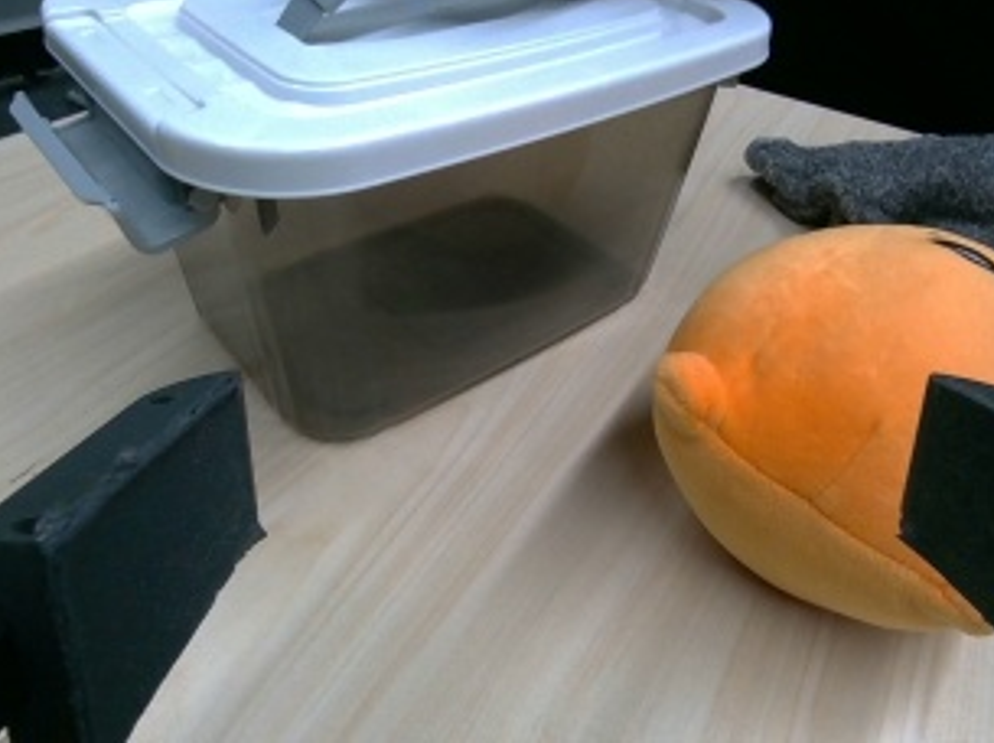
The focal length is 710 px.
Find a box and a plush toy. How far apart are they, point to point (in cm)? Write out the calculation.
Box: pixel (464, 138), depth ≈ 19.2 cm
Plush toy: pixel (852, 311), depth ≈ 19.5 cm
Offset across the image ≈ 11.7 cm
Depth offset = 19.5 - 19.2 = 0.3 cm
Total distance = √(offset across the image² + depth offset²) = √(11.7² + 0.3²) = 11.7 cm
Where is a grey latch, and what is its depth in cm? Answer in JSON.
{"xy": [161, 210], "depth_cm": 19.9}
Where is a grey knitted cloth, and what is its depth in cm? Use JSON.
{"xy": [972, 184], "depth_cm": 41.2}
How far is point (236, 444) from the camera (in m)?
0.082
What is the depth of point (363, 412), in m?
0.266
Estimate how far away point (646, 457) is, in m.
0.278
